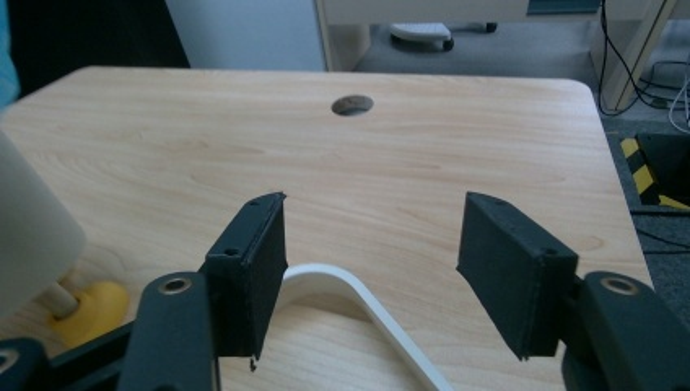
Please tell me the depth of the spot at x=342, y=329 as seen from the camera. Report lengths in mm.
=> 213 millimeters
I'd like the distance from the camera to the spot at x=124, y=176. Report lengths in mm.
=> 365 millimeters
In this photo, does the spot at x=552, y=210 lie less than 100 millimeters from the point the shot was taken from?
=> No
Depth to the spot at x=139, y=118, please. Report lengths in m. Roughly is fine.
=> 0.46 meters
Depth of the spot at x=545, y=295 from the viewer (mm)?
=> 70 millimeters
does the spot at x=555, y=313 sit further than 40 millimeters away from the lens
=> Yes
